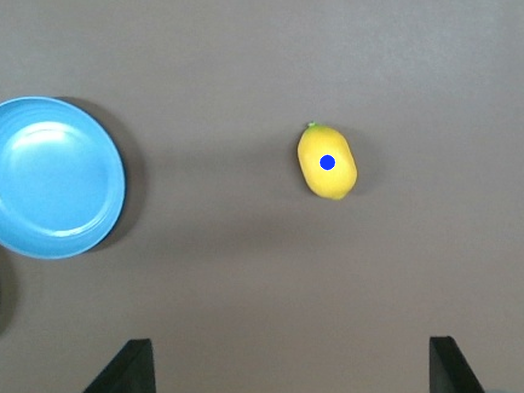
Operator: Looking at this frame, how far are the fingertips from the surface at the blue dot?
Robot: 14.2 inches
